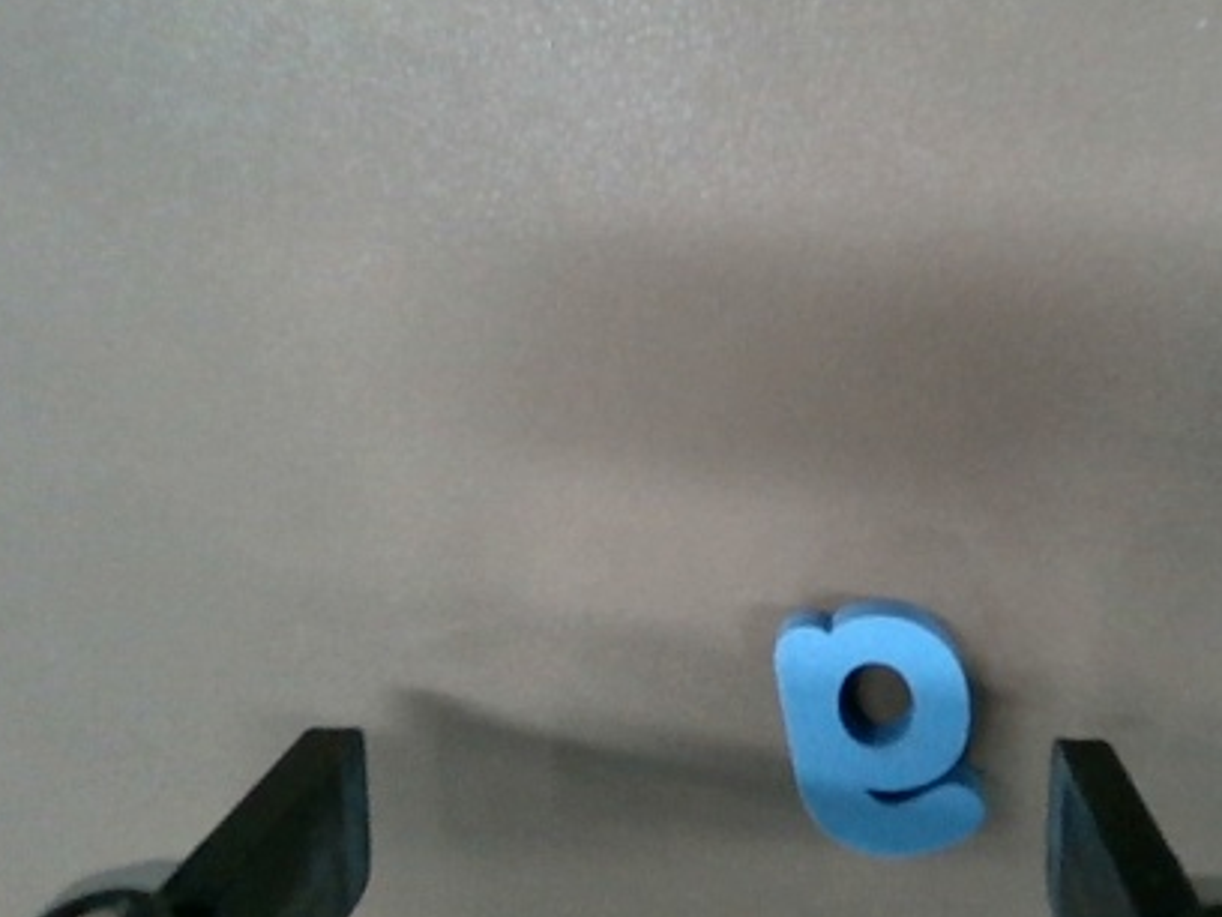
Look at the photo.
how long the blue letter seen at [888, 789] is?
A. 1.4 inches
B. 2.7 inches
A
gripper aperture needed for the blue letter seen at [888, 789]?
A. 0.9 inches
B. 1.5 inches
A
